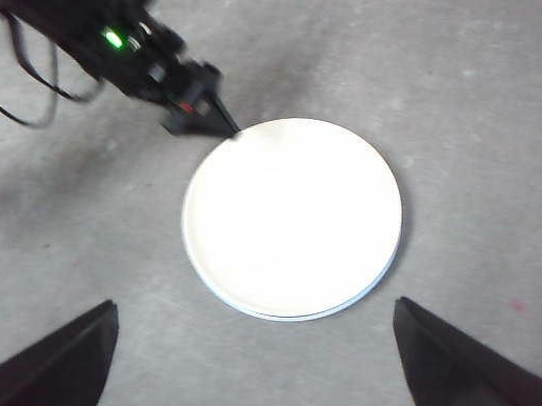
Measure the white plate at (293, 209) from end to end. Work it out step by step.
True size ≈ 20.8 cm
Edges: (182, 219), (400, 219)
Apparent size = 400 - 182 = 218 px
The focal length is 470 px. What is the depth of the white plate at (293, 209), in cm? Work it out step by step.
Depth = focal length × true size / apparent size = 470 × 20.8 / 218 = 44.8 cm
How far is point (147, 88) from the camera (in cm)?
38.6
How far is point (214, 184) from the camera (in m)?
0.50
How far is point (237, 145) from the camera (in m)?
0.51
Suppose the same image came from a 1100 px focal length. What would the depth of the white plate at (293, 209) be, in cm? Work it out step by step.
Depth = focal length × true size / apparent size = 1100 × 20.8 / 218 = 105.0 cm
